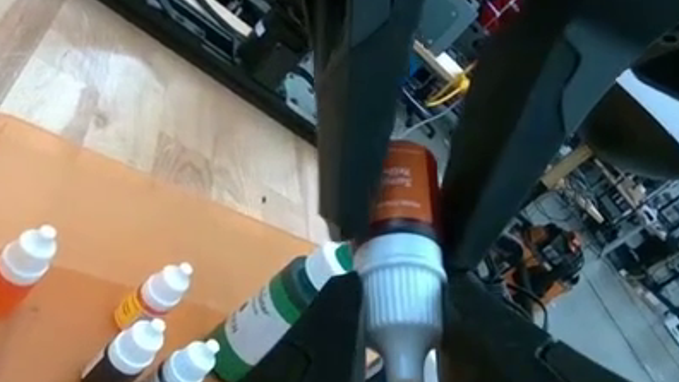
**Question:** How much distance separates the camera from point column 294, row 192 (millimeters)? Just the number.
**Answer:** 491

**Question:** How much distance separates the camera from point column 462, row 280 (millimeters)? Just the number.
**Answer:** 98

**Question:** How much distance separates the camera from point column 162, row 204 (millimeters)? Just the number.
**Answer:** 265

